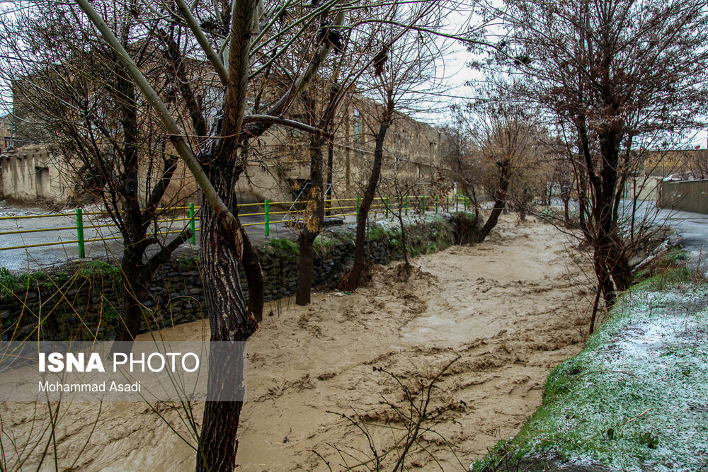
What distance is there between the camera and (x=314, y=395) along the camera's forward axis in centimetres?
535

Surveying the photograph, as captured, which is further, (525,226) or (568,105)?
(525,226)

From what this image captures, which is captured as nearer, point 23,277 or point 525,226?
point 23,277

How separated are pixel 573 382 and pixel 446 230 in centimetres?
1345

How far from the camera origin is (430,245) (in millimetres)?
15211

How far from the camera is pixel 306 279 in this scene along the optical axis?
29.2ft

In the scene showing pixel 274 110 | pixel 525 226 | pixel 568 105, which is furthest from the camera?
pixel 525 226

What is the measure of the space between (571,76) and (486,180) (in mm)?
11583

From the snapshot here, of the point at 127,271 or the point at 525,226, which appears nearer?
the point at 127,271

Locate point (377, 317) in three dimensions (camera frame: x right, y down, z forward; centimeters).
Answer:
(50, 170, 855)

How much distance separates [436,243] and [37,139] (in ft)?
41.3

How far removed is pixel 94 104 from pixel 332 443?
449 cm

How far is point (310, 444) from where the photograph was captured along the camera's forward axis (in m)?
4.29

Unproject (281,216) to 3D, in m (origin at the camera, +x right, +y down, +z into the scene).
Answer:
(-2.47, -0.67, 13.93)

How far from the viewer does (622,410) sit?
119 inches

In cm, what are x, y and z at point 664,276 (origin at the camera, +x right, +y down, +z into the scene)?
(494, 64, 652)

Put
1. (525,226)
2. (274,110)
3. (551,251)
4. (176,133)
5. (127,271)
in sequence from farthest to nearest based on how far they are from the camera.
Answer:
(525,226), (551,251), (127,271), (274,110), (176,133)

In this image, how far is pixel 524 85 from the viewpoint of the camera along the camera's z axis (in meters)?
7.58

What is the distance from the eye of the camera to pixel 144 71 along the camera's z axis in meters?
5.58

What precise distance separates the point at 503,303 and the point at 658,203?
4360 mm

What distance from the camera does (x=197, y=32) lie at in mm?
2564

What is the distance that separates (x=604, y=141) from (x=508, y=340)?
139 inches

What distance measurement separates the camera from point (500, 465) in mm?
2660
